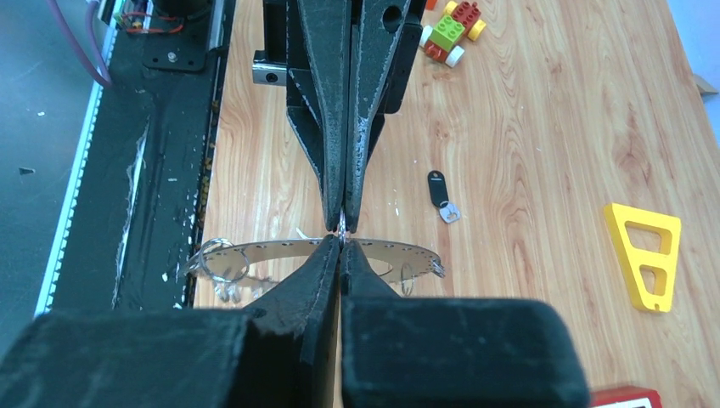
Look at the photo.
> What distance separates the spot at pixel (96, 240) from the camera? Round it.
Approx. 36 cm
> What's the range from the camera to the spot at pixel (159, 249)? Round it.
Approx. 37 cm
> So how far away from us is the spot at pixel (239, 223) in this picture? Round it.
Approx. 39 cm
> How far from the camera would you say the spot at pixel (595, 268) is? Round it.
Approx. 44 cm
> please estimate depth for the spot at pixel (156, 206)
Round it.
Approx. 38 cm
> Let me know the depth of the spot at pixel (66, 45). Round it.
Approx. 42 cm
